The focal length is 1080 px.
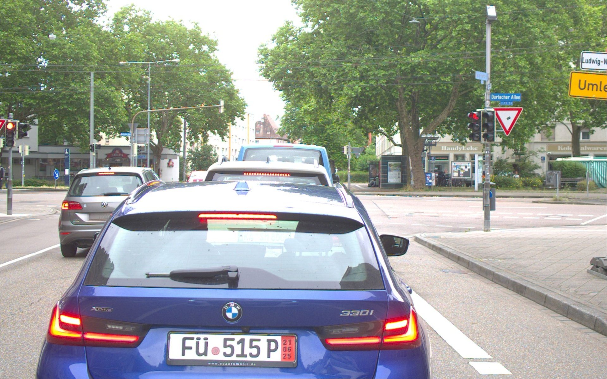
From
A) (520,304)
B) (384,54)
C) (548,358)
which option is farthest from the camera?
(384,54)

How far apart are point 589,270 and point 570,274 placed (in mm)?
732

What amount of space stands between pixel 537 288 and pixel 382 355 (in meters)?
9.60

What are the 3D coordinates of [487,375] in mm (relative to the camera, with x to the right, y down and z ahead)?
(1412, 1432, 8222)

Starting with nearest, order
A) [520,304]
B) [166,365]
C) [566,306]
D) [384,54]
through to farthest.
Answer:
[166,365] → [566,306] → [520,304] → [384,54]

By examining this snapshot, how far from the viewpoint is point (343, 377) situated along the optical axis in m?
4.38

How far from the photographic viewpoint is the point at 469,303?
12.8m

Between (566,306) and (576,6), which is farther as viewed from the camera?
(576,6)

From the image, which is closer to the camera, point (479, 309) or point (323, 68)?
point (479, 309)

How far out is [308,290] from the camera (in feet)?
14.4

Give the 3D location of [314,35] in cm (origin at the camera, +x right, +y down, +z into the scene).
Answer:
(85, -1018, 7365)

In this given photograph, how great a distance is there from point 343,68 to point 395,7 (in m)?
5.17

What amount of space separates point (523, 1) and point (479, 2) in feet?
10.2

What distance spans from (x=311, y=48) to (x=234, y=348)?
2778 inches

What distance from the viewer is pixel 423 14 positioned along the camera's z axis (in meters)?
69.5

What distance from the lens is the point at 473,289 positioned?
47.7ft

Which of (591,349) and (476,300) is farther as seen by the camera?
(476,300)

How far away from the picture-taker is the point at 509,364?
873cm

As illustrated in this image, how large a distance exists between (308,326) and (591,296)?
8.88 m

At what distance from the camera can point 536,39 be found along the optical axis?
67.0 metres

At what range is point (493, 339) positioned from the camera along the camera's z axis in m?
10.0

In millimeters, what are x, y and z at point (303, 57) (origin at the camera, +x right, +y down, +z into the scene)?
(161, -8518, 72474)

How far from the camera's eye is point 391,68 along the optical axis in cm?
6932
